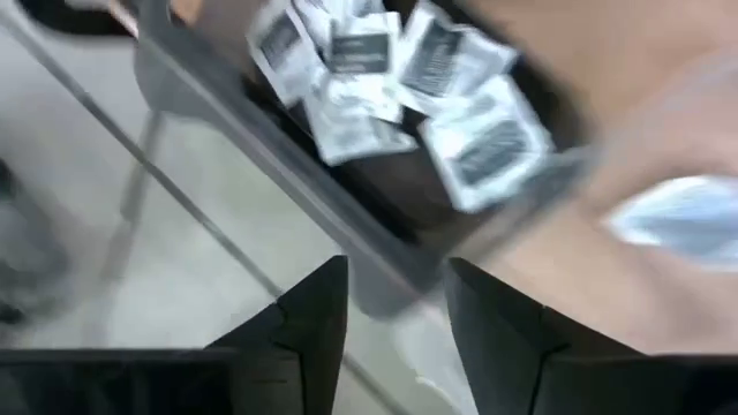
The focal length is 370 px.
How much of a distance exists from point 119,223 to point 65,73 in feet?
2.493

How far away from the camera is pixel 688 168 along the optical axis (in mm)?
174

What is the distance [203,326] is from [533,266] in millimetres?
2087

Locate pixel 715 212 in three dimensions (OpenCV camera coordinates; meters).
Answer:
(0.162, 0.001, 0.174)

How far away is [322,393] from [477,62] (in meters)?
0.176

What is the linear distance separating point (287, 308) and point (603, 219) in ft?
0.628

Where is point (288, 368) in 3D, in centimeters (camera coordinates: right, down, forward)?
(-1.0, 1.9, 4.5)

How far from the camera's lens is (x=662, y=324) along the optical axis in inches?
8.04

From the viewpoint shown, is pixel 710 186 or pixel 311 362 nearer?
pixel 311 362

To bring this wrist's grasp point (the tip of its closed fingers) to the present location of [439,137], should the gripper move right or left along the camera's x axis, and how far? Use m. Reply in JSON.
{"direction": "right", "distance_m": 0.028}

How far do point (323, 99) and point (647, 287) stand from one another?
0.703ft

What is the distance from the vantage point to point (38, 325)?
7.277 ft

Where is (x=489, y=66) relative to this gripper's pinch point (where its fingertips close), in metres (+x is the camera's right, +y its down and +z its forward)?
(0.050, -0.093, 0.080)

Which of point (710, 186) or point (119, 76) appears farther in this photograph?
point (119, 76)

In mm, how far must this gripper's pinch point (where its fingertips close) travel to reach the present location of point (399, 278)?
120

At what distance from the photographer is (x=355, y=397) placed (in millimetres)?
1605

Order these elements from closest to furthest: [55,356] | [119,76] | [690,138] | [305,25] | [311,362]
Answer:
[55,356], [311,362], [690,138], [305,25], [119,76]

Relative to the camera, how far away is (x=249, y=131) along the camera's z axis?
0.235 metres

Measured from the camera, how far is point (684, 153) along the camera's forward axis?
0.173 meters

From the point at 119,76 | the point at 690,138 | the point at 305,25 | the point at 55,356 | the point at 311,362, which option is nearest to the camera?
the point at 55,356

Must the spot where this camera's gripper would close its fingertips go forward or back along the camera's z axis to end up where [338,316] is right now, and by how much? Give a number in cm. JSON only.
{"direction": "back", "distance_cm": 3.3}

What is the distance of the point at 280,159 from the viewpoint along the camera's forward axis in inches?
9.33

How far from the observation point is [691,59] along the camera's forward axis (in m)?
0.160

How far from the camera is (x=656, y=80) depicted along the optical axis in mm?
169

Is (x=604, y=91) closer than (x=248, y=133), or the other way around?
(x=604, y=91)

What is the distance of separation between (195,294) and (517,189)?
2.019 metres

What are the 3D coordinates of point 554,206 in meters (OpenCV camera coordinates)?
(0.102, -0.002, 0.208)
